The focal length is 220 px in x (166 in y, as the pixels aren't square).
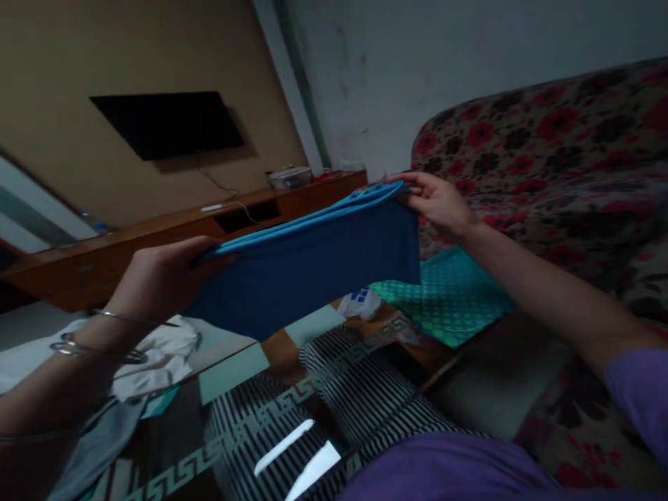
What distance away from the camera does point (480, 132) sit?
1.07m

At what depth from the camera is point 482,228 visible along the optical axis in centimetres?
23.6

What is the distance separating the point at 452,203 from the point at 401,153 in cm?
191.2

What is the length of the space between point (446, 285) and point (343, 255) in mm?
335

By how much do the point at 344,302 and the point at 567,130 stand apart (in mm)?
1279

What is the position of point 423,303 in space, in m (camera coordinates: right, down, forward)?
(0.196, 0.154, 0.454)

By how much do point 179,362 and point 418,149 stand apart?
174.0cm

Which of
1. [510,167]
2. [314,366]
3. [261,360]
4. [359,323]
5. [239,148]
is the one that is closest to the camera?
[261,360]

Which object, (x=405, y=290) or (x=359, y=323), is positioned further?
(x=359, y=323)

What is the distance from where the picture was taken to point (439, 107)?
1482 mm

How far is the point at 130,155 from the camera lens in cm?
153.7

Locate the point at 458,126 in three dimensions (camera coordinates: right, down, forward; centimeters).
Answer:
(67.6, -88.3, 116.2)

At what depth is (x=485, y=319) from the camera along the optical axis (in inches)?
14.82

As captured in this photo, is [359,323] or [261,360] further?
[359,323]

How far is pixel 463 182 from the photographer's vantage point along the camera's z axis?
4.031 ft

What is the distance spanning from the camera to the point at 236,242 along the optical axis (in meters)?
0.23

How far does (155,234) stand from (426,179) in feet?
5.38

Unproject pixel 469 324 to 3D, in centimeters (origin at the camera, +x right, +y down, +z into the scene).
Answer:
(25.6, 18.6, 38.3)

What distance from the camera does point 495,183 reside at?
1.11 meters

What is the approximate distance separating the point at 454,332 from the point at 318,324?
26.5 centimetres

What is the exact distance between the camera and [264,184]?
2055 millimetres

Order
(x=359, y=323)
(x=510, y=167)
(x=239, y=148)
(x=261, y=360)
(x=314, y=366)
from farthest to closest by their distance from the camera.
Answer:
(x=239, y=148) > (x=510, y=167) > (x=359, y=323) > (x=314, y=366) > (x=261, y=360)
